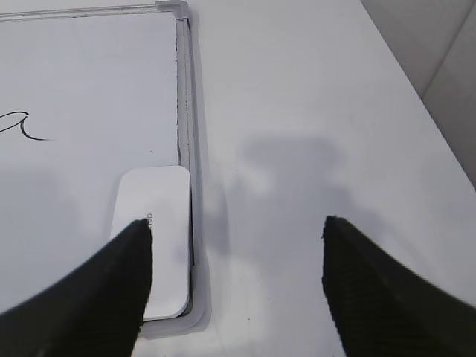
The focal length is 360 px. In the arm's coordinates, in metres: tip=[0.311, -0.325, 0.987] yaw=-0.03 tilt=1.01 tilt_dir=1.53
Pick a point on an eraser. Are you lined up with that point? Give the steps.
Eraser: at (160, 224)
Where the gripper would land if lowered vertically: (228, 337)
Error right in the picture ≈ -0.054 m
Error up in the picture ≈ 0.076 m
Picture right, in the arm's axes = (cos(yaw), sin(yaw)) = (cos(-0.03), sin(-0.03)) = (1.000, -0.030)
Picture up, in the arm's axes = (-sin(yaw), cos(yaw)) = (0.030, 1.000)
Move = error right × picture right + error up × picture up = -0.054 × (1.000, -0.030) + 0.076 × (0.030, 1.000) = (-0.052, 0.078) m
New position = tip + move = (0.311, -0.325) + (-0.052, 0.078) = (0.259, -0.247) m
Distance to move = √((-0.052)² + 0.078²) = 0.094 m
Lined up (within 0.02 m)? 0.094 ≥ 0.02, so no
